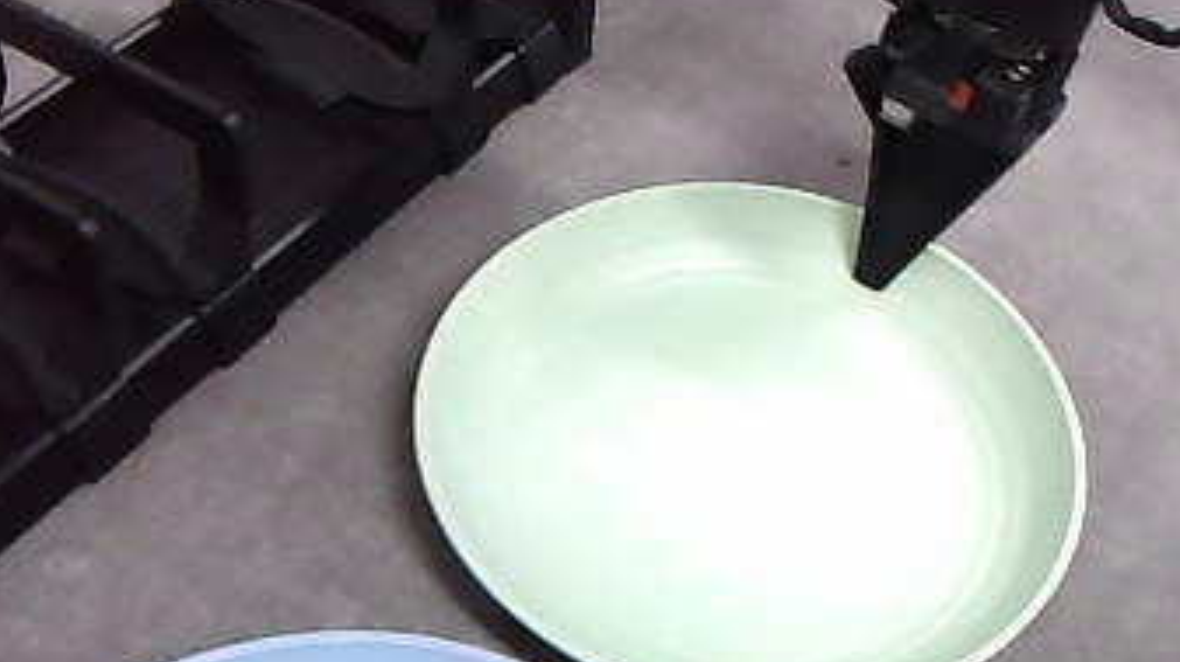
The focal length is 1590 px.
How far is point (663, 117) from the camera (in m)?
0.590
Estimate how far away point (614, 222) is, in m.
0.524
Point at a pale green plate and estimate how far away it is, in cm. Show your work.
Location: (761, 481)
Endpoints: (418, 448), (1080, 448)
Size in the image = 1080 − 418 = 662 px
Physical size ≈ 20.3 cm
Depth = focal length × physical size / size in the image = 1590 × 20.3 / 662 = 48.8 cm
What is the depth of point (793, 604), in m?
0.461
